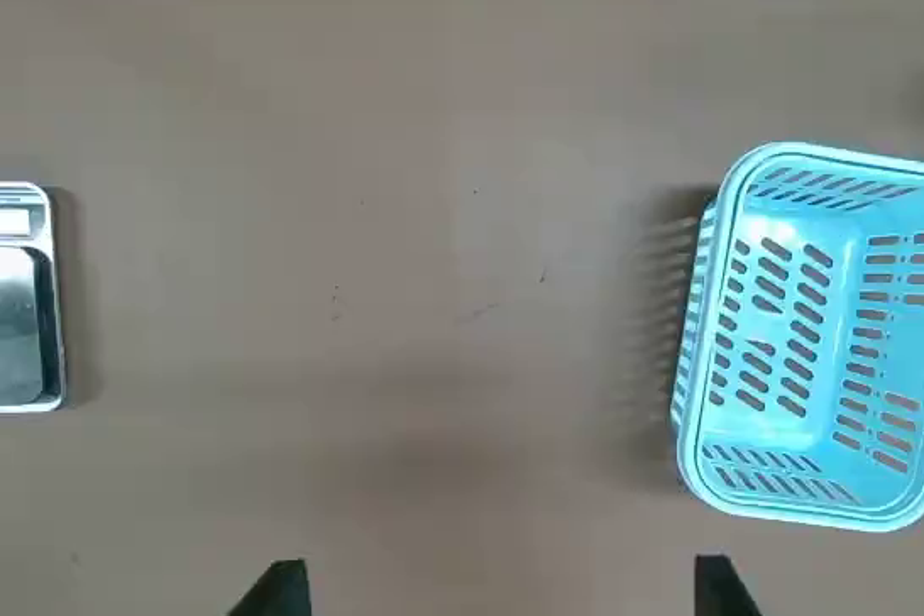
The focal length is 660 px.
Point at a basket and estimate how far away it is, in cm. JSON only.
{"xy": [840, 266], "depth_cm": 61.3}
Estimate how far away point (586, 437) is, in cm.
62.7
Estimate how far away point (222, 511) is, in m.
0.622
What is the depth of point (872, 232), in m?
0.586
